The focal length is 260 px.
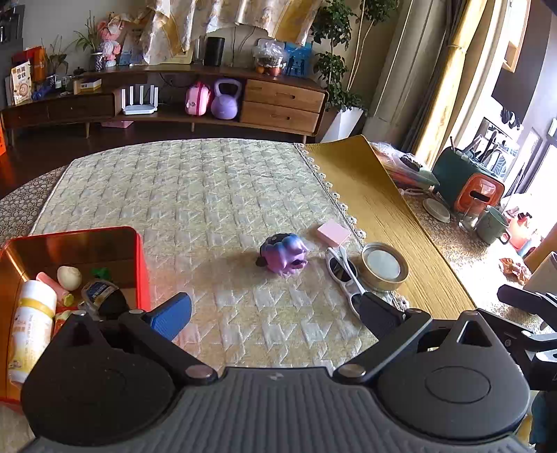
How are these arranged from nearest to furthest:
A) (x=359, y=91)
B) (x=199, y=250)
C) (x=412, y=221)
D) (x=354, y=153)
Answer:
(x=199, y=250) < (x=412, y=221) < (x=354, y=153) < (x=359, y=91)

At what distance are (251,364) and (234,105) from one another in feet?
5.108

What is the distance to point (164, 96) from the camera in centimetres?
156.7

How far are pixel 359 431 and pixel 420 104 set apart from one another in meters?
1.920

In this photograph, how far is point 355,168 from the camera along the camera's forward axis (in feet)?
1.915

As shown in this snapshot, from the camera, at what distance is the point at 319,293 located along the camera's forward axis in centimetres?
31.0

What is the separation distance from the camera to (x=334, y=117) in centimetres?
157.6

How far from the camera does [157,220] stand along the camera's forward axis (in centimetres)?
34.2

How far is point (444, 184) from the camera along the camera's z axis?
581mm

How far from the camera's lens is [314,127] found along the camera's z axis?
161.7 centimetres

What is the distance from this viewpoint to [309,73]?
1.619m

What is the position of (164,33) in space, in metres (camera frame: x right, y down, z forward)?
(-0.717, -1.280, 1.197)

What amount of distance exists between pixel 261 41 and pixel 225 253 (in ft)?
5.497

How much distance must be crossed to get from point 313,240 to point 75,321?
0.335 m

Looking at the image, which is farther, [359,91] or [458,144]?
[359,91]

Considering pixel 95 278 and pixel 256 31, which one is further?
pixel 256 31

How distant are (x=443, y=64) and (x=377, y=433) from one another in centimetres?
186.0

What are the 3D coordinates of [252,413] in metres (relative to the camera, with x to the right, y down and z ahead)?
(-0.005, 0.039, 0.046)

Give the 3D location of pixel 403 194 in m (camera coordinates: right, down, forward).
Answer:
(0.311, -0.092, 0.579)

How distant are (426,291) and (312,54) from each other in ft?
5.840

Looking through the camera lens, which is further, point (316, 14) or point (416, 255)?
point (316, 14)

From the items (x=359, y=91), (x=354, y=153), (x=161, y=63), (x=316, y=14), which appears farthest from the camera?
(x=359, y=91)

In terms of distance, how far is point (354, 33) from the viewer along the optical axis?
1.293 m
